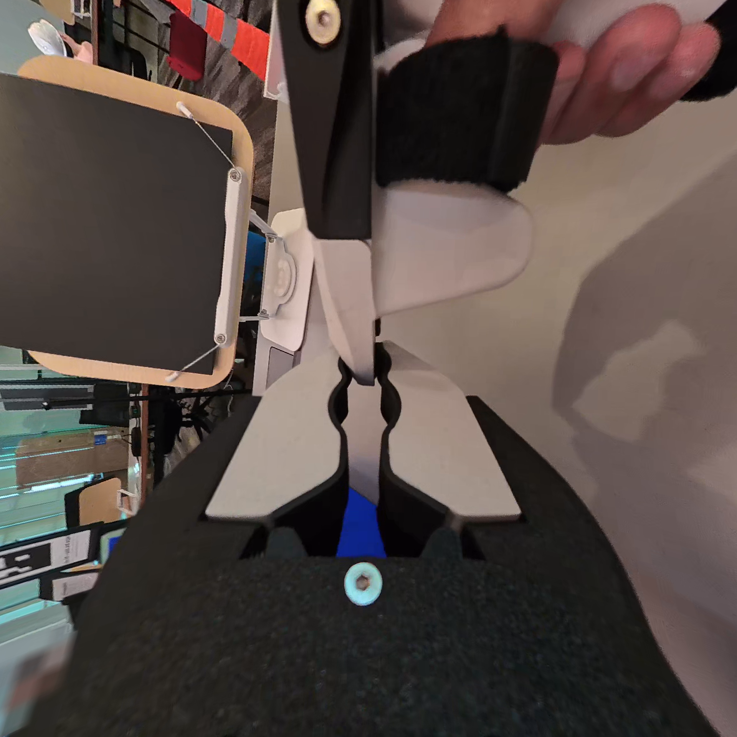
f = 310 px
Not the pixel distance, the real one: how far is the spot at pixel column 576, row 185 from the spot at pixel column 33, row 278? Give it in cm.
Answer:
55.2 cm
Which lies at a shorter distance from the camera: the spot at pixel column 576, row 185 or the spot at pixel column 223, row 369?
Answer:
The spot at pixel column 576, row 185
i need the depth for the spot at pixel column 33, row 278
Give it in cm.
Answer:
35.7 cm
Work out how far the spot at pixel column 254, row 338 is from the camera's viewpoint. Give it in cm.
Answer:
216.0 cm
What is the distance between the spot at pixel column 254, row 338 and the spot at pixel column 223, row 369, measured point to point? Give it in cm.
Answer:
186.0 cm
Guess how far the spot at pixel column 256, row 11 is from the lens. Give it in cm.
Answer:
220.4 cm
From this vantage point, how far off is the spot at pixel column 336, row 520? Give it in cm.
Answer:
7.6 cm
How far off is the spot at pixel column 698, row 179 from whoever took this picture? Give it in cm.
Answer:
17.5 cm
